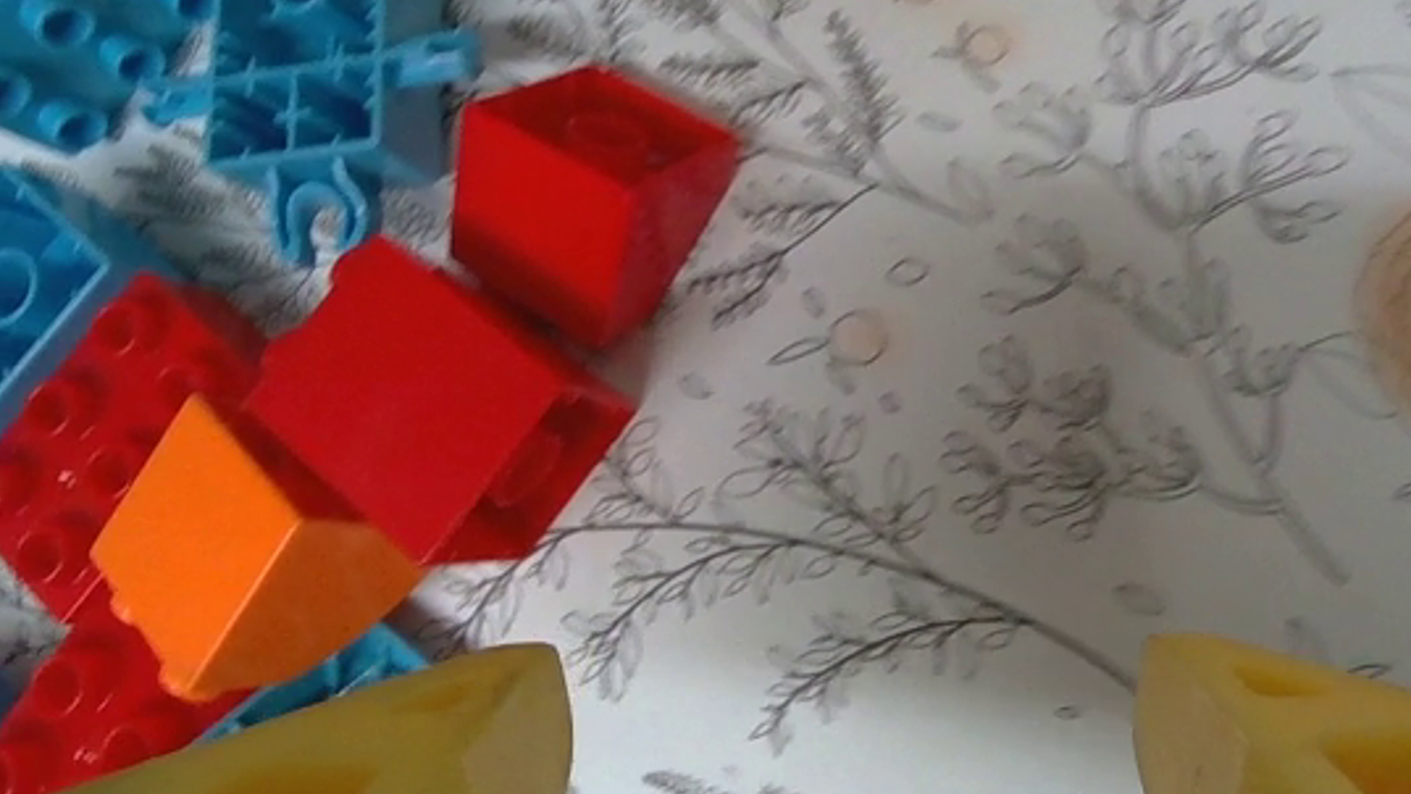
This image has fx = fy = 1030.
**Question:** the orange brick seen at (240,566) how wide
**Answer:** 0.04 m

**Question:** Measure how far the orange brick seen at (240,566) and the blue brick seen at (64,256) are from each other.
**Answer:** 0.07 m

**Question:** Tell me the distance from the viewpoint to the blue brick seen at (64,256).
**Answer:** 0.17 m

